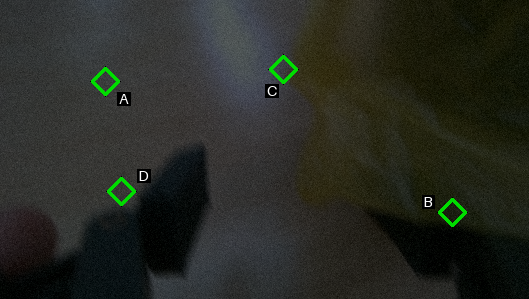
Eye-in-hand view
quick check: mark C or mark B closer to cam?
Mark B.
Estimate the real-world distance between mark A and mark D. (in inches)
4.7 inches.
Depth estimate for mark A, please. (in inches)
9.1 inches.
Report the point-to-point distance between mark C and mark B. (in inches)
7.5 inches.
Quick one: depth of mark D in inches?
6.4 inches.
